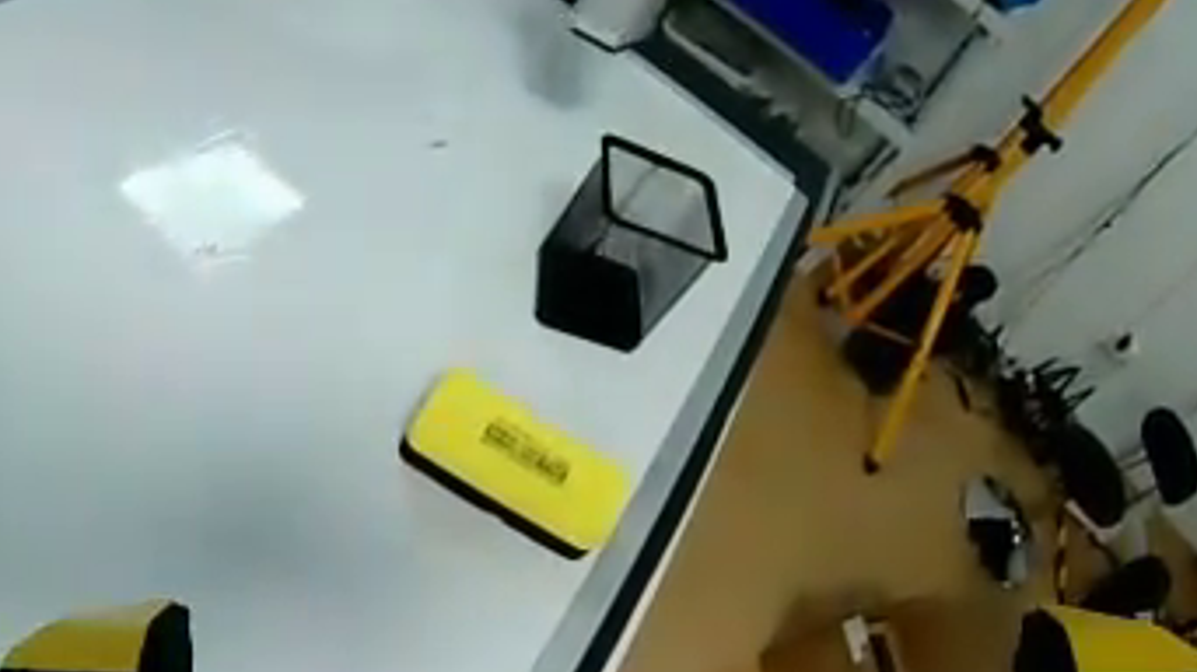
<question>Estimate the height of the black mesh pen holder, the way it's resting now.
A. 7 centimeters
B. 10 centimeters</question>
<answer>B</answer>
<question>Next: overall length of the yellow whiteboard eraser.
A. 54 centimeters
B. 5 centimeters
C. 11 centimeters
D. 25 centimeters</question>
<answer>C</answer>
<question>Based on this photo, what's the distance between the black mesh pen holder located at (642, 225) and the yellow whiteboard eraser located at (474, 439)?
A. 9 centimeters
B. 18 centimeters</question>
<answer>B</answer>
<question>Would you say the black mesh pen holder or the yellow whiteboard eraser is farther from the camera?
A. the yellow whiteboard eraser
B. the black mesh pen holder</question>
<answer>B</answer>
